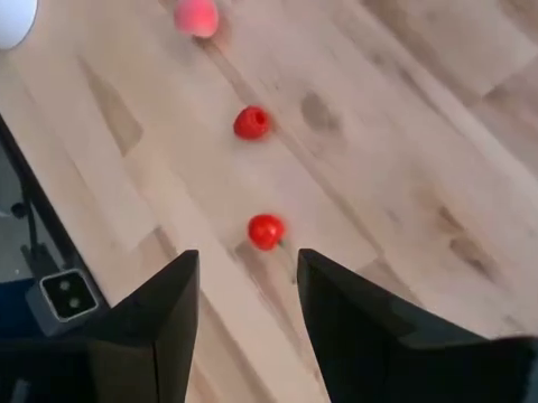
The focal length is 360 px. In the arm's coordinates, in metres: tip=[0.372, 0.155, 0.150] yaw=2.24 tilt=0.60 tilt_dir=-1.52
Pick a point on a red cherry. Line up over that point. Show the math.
Red cherry: at (268, 230)
Spot straight below the gripper: (348, 226)
Error right in the image ≈ -0.049 m
Error up in the image ≈ -0.003 m
Image right, in the arm's axes = (cos(yaw), sin(yaw)) = (cos(2.24), sin(2.24)) = (-0.620, 0.784)
Image up, in the arm's axes = (-sin(yaw), cos(yaw)) = (-0.784, -0.620)
Move = error right · image right + error up · image up = -0.049 · (-0.620, 0.784) + (-0.003) · (-0.784, -0.620) = (0.033, -0.037) m
Target = tip + move = (0.372, 0.155) + (0.033, -0.037) = (0.405, 0.118) m
Length of the move = √(0.033² + (-0.037)²) = 0.050 m
Lined up already (within 0.02 m)? 0.050 ≥ 0.02, so no
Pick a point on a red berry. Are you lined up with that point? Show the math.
Red berry: at (252, 122)
Spot straight below the gripper: (348, 226)
Error right in the image ≈ -0.059 m
Error up in the image ≈ 0.070 m
Image right, in the arm's axes = (cos(yaw), sin(yaw)) = (cos(2.24), sin(2.24)) = (-0.620, 0.784)
Image up, in the arm's axes = (-sin(yaw), cos(yaw)) = (-0.784, -0.620)
Move = error right · image right + error up · image up = -0.059 · (-0.620, 0.784) + 0.070 · (-0.784, -0.620) = (-0.018, -0.090) m
Target = tip + move = (0.372, 0.155) + (-0.018, -0.090) = (0.354, 0.065) m
Length of the move = √((-0.018)² + (-0.090)²) = 0.092 m
Lined up (within 0.02 m)? 0.092 ≥ 0.02, so no
